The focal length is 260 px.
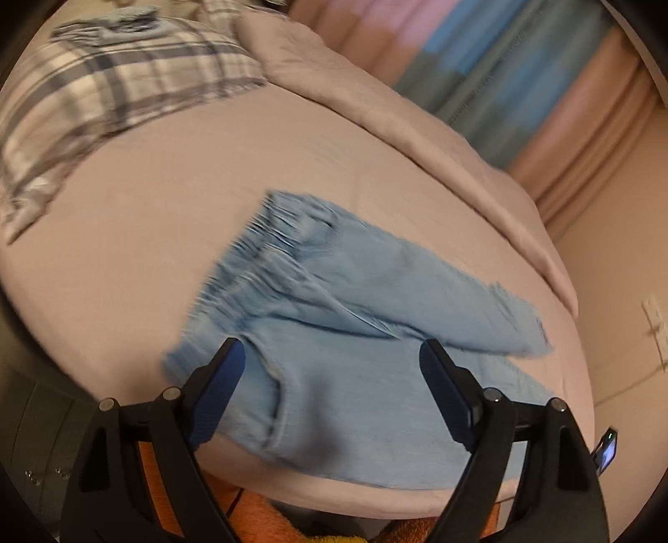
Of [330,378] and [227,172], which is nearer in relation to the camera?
[330,378]

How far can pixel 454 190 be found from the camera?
652 mm

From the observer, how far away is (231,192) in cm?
25.4

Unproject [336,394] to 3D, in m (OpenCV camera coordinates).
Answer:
(0.003, 0.088, 0.172)

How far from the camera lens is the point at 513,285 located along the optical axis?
500mm

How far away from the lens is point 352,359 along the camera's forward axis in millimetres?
194

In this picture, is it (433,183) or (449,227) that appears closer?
(449,227)

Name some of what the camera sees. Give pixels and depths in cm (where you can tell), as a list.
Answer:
- plaid pillow (105, 96)
- pink-covered bed (167, 234): 18.8 cm

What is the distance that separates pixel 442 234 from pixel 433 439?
0.36 meters

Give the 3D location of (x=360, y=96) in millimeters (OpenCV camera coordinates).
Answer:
(83, -515, 614)

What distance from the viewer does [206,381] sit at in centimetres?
7.4

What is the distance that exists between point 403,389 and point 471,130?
4.737ft

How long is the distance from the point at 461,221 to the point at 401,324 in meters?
0.43

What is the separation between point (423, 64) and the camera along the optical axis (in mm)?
929

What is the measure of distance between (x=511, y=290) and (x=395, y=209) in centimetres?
34.2

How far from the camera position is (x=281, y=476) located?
0.425 feet

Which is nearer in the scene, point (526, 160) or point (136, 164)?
point (136, 164)

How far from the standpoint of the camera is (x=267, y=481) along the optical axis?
0.404 feet
